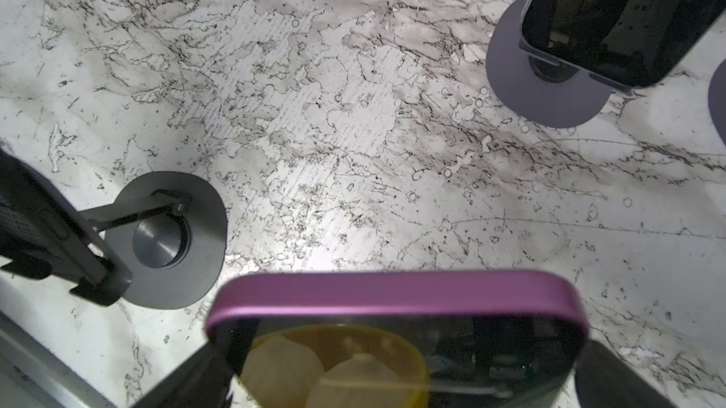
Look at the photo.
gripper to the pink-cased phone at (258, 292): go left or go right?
left

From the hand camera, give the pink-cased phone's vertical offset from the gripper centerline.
40 millimeters up

